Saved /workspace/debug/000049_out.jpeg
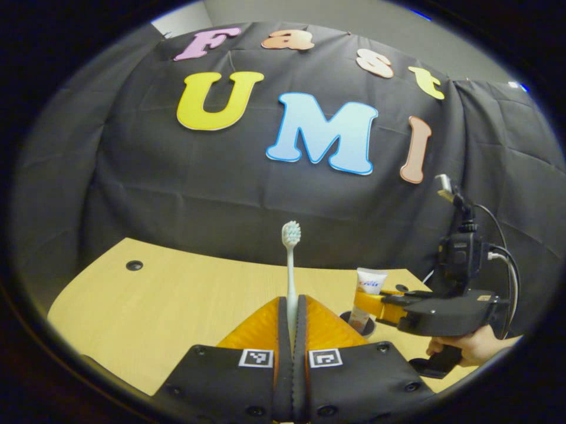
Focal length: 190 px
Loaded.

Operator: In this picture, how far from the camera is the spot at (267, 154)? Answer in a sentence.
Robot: It's 23.5 inches away.
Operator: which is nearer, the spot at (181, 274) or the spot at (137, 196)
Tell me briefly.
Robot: The spot at (181, 274), it seems.
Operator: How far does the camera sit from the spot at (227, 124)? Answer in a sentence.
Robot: It's 22.1 inches away.
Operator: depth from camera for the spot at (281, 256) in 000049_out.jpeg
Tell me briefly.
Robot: Somewhere near 26.5 inches.
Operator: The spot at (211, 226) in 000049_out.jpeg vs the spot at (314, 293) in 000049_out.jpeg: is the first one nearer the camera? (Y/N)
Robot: N
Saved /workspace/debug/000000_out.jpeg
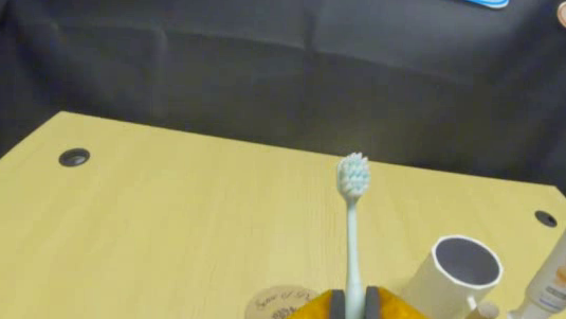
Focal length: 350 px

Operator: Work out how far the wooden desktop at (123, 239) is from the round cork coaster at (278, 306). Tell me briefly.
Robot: approx 8.5 inches
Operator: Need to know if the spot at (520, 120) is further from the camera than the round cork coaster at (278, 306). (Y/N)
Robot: Y
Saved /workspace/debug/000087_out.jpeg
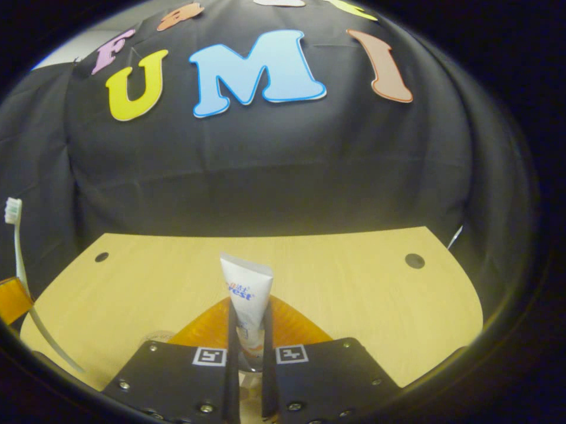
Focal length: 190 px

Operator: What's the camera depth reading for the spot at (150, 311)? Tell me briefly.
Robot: Around 9.4 inches.
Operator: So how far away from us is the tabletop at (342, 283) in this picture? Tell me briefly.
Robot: Looks like 12.6 inches.
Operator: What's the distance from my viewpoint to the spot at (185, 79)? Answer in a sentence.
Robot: It's roughly 14.8 inches from the lens.
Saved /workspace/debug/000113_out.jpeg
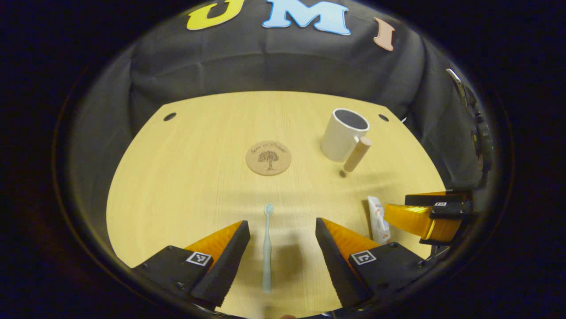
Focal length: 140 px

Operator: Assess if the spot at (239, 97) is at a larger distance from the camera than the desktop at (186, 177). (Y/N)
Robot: Y
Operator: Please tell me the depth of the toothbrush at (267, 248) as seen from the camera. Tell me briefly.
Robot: Close to 6.9 inches.
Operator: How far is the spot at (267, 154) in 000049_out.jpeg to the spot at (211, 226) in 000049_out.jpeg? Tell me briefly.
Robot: ~13.6 inches
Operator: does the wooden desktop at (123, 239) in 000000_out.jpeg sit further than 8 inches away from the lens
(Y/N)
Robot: Y
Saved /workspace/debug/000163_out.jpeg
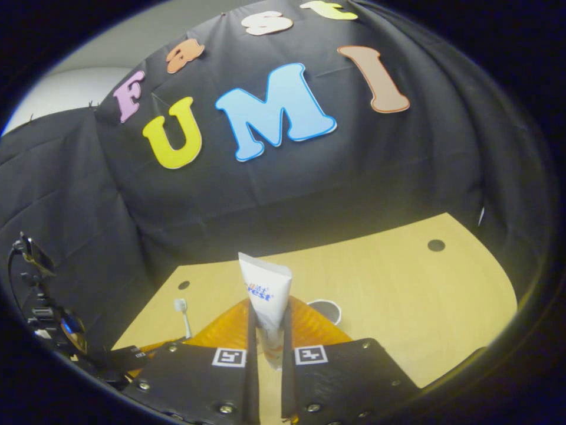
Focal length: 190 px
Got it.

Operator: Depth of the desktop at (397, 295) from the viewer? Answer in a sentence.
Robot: The camera is 12.8 inches from the desktop at (397, 295).
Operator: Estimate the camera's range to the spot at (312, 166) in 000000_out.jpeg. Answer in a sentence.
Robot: It's 23.9 inches away.
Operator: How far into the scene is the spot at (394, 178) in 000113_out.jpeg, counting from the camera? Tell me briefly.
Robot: About 10.4 inches.
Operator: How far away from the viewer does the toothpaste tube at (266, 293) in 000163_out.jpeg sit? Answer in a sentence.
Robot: It's 4.3 inches away.
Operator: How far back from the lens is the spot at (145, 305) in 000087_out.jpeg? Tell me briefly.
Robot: 9.8 inches or so.
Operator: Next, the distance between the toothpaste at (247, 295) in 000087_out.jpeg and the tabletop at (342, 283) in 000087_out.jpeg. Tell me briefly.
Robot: Best guess: 10.7 inches.
